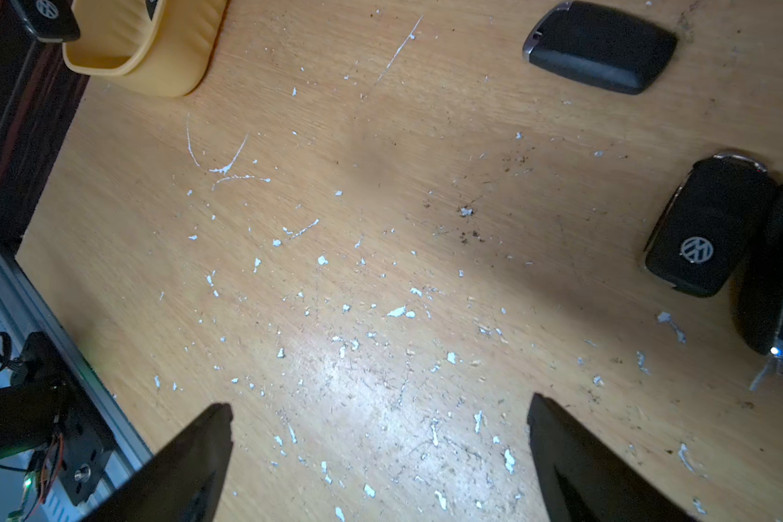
What direction should the gripper shift laterally to get closer to the round silver logo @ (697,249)?
Answer:
right
camera fixed. does the black car key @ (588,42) move left or right to get centred horizontally?
Answer:
left
